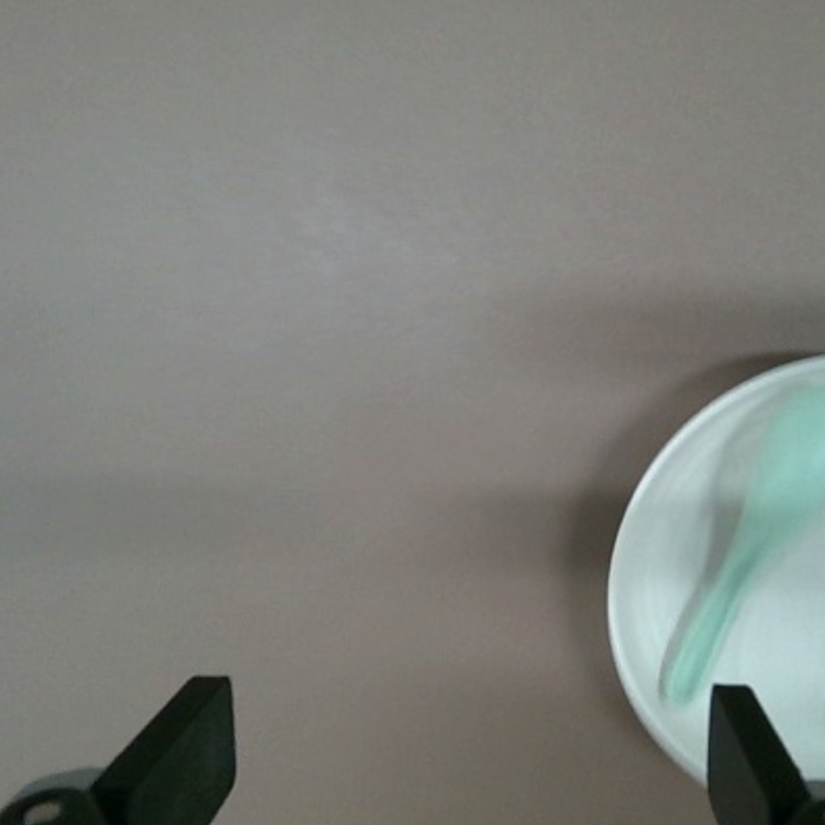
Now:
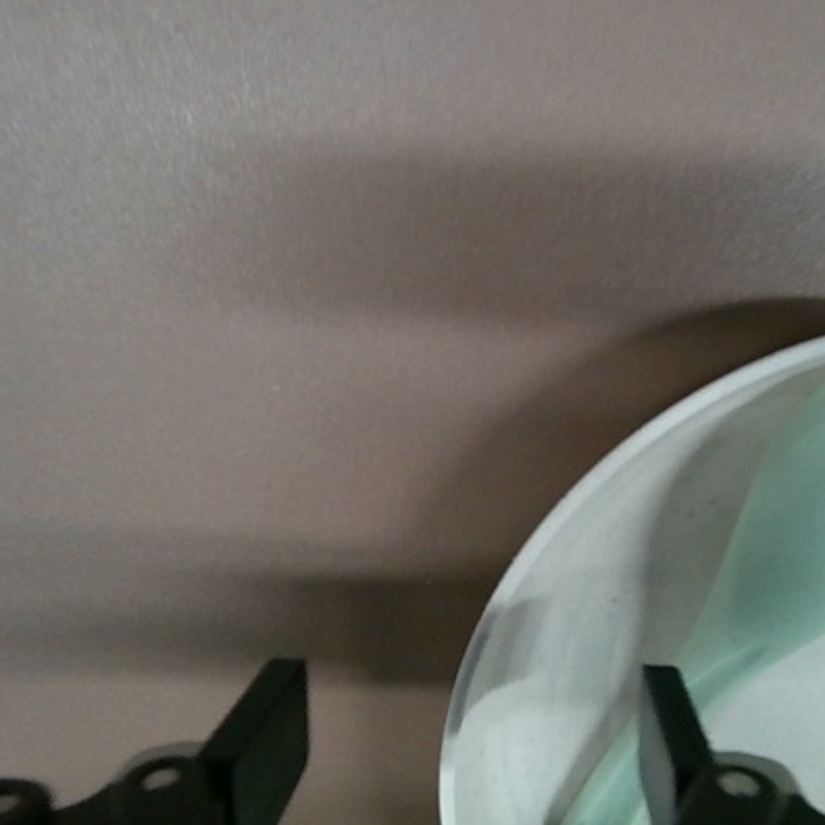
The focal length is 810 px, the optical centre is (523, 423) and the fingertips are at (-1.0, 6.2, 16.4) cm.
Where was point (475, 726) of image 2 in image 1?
[625, 581]
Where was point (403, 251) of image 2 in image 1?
[581, 341]
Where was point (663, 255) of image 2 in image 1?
[711, 335]
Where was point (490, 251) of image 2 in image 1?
[623, 339]
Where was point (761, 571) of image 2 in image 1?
[770, 494]
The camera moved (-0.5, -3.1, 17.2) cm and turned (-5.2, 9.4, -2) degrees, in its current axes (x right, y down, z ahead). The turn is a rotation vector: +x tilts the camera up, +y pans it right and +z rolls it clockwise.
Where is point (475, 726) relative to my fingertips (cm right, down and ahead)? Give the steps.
Same point in image 1: (625, 581)
Lens distortion: small
Corrected for the turn = (625, 581) rotated by (5.2, -9.4, 2) degrees = (487, 506)
Disparity in y = 506 - 726 = -220 px
Pixels from centre = 506 - 423 = 83 px
Depth = (focal length * move down - pixels from centre * move ahead) / disparity = (810 * (-3.1) - 83 * 17.2) / (-220) = (-2511 - 1427.6) / (-220) = -3938.6 / (-220) = 17.9 cm
Right of the camera = (x - centre x) * depth / focal length = (475 - 523) * 17.9 / 810 = -1.1 cm
Down from the camera = (y - centre y) * depth / focal length = (726 - 423) * 17.9 / 810 = 6.7 cm
From the fingertips = (right, down, depth) - fingertips = (-1.1, 6.7, 17.9) - (-1.0, 6.2, 16.4) = (-0.1, 0.5, 1.5) cm
Between the fingers? maybe
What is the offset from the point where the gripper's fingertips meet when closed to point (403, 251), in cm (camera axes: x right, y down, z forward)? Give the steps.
Same point in image 1: (581, 341)
Lens distortion: small
Corrected for the turn = (581, 341) rotated by (5.2, -9.4, 2) degrees = (452, 265)
Disparity in x = 452 - 403 = 49 px
Pixels from centre = 452 - 523 = -71 px
Depth = (focal length * move right - pixels from centre * move ahead) / disparity = (810 * (-0.5) - (-71) * 17.2) / 49 = (-405 - (-1221.2)) / 49 = 816.2 / 49 = 16.7 cm
Right of the camera = (x - centre x) * depth / focal length = (403 - 523) * 16.7 / 810 = -2.5 cm
Down from the camera = (y - centre y) * depth / focal length = (251 - 423) * 16.7 / 810 = -3.5 cm
From the fingertips = (right, down, depth) - fingertips = (-2.5, -3.5, 16.7) - (-1.0, 6.2, 16.4) = (-1.5, -9.7, 0.3) cm
Between the fingers? no
